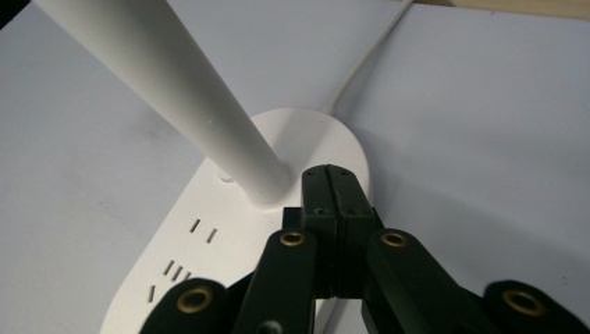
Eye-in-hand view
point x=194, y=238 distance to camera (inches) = 6.0
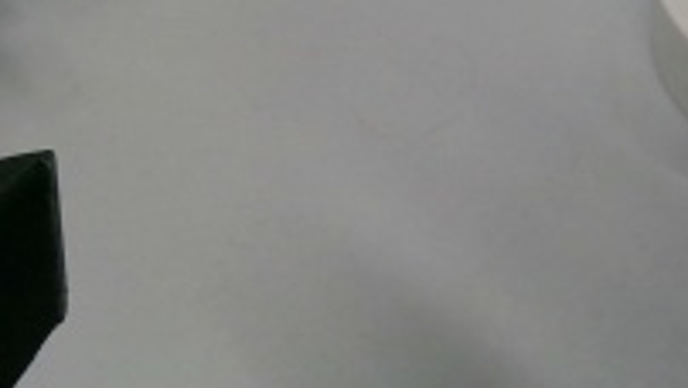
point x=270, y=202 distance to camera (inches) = 8.8
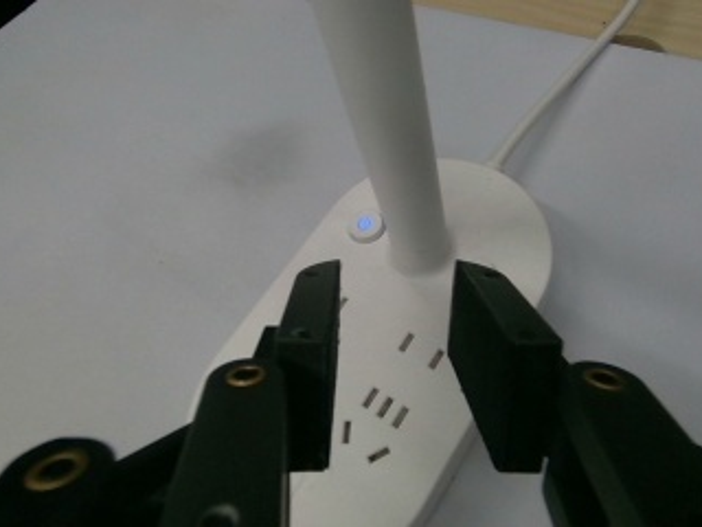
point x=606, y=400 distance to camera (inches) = 2.6
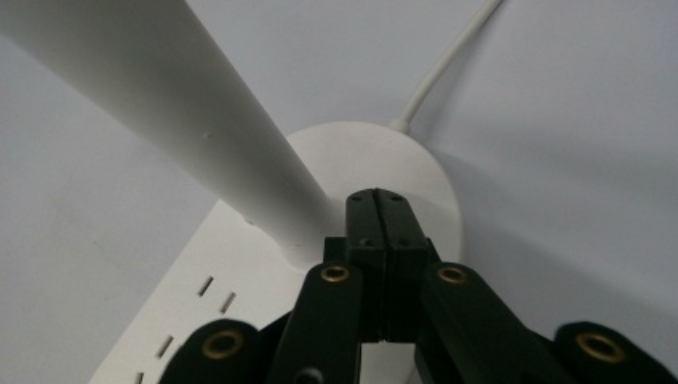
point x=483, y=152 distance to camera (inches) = 5.8
